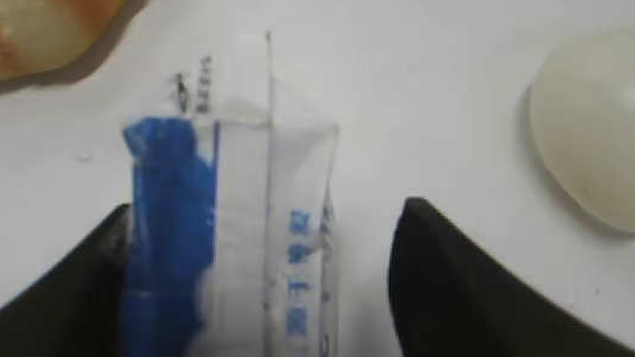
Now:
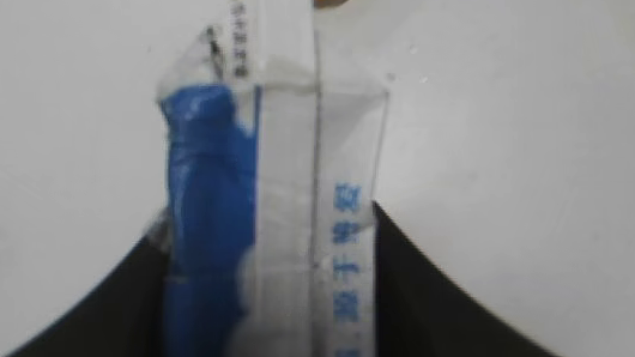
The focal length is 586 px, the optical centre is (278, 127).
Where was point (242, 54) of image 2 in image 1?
moved
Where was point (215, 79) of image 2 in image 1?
moved
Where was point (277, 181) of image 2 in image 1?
moved
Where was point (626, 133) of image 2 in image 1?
hidden
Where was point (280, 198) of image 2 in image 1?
moved
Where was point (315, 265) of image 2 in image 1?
moved
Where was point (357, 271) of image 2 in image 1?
moved
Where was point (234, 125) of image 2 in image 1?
moved
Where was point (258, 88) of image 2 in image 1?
moved
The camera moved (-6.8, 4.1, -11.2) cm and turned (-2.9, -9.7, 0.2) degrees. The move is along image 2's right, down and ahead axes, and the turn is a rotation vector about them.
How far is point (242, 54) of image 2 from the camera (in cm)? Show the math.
Same point in image 1: it moved, so can't triangulate
Depth by eye ≈ 8.6 cm
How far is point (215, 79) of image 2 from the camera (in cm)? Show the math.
Same point in image 1: it moved, so can't triangulate
Depth by eye ≈ 8.3 cm
